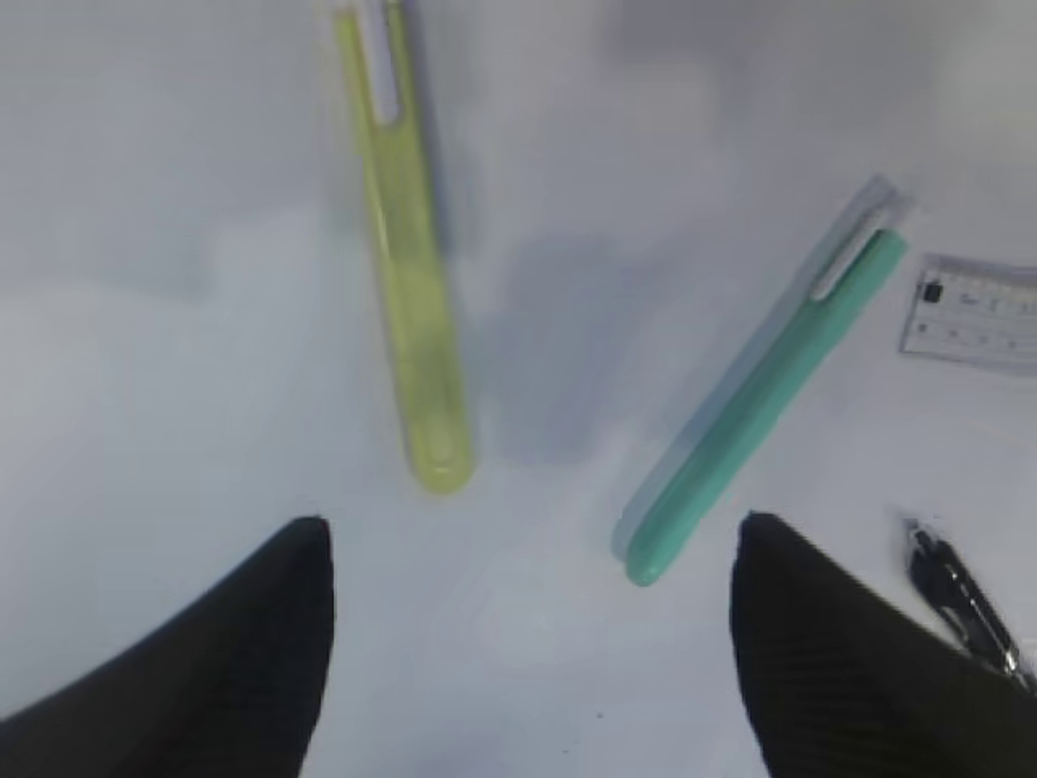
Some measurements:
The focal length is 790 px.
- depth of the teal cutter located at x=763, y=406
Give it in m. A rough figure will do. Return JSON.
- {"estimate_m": 0.22}
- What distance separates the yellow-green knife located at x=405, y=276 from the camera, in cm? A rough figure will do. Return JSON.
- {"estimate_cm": 19}
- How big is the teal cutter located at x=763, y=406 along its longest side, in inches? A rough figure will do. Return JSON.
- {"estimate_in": 5}
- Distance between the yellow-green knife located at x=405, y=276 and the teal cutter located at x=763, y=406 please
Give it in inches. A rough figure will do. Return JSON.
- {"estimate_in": 4}
